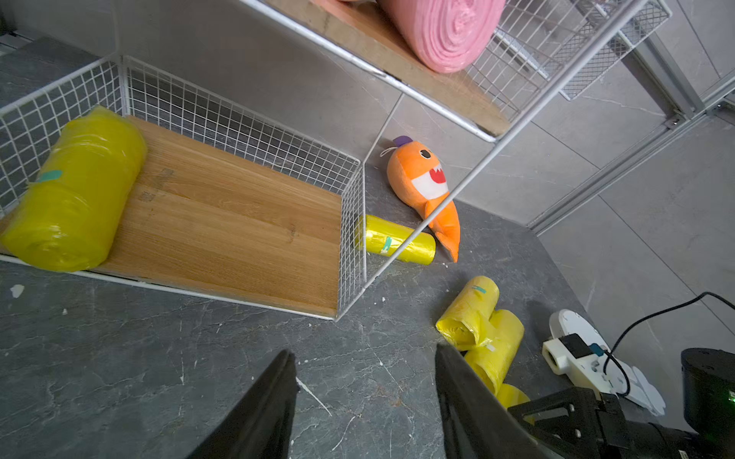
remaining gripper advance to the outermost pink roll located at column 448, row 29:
9.2 cm.
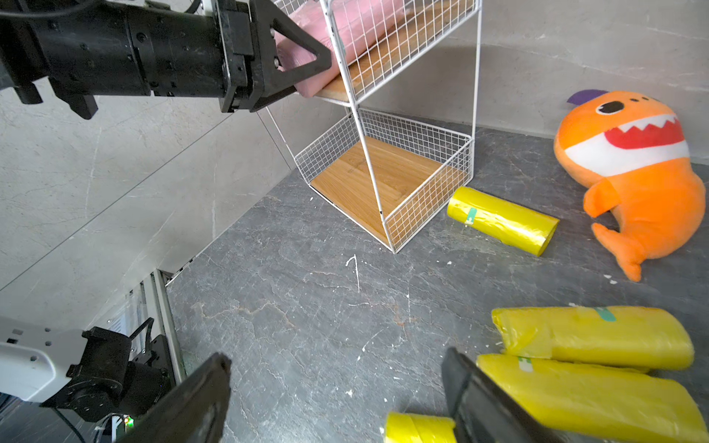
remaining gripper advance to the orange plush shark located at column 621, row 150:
23.8 cm.
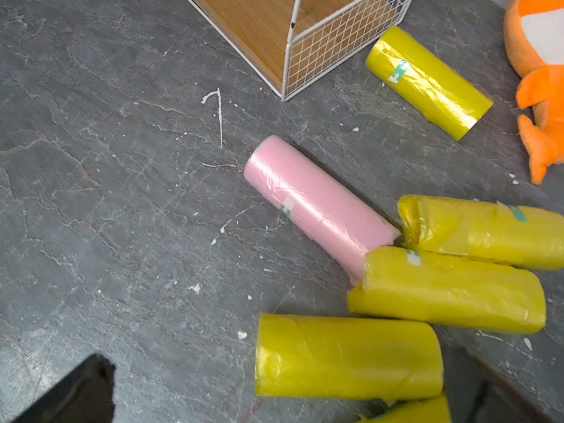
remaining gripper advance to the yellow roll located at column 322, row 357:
9.9 cm.
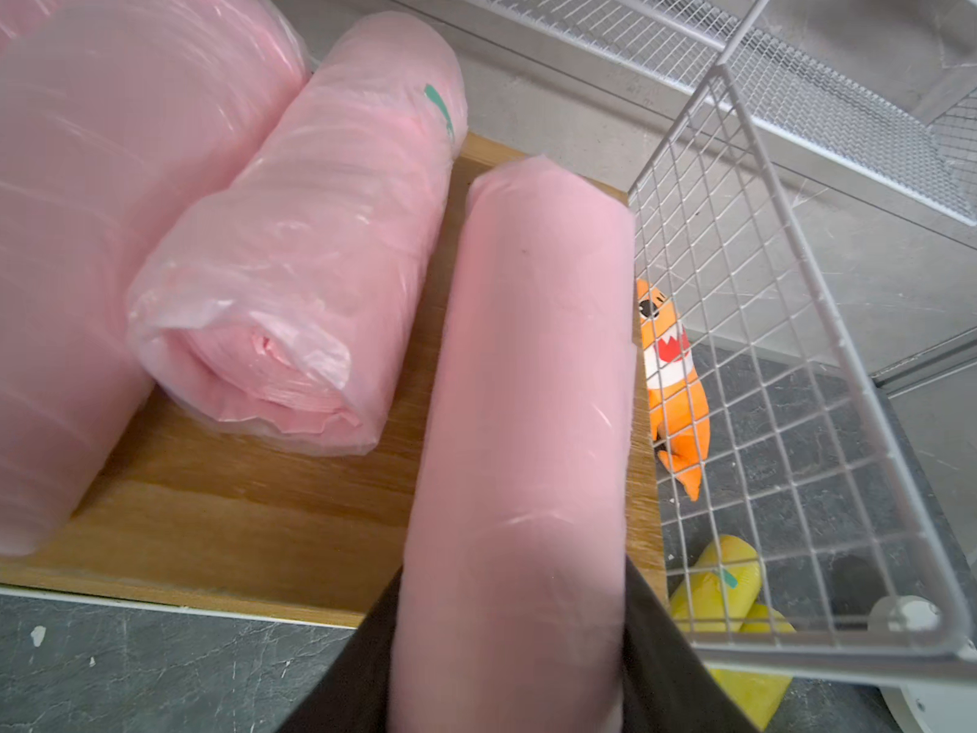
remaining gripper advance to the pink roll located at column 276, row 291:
1.2 cm.
